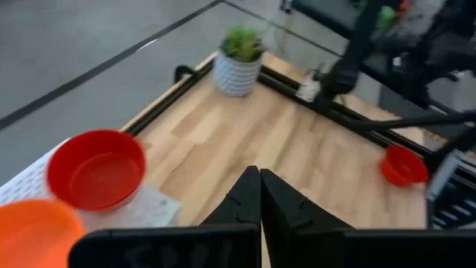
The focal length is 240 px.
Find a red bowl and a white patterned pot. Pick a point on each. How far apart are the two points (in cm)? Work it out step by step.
Red bowl: at (97, 164), depth ≈ 36.2 cm
White patterned pot: at (235, 74), depth ≈ 66.2 cm
Gap in the image plane ≈ 29.5 cm
Depth gap = 66.2 − 36.2 = 30.0 cm
Total distance = √(gap in the image plane² + depth gap²) = √(29.5² + 30.0²) = 42.1 cm
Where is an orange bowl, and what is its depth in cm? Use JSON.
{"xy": [42, 228], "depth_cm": 28.6}
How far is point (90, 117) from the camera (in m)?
1.57
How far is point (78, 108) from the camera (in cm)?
160.1
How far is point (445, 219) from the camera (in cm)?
82.8
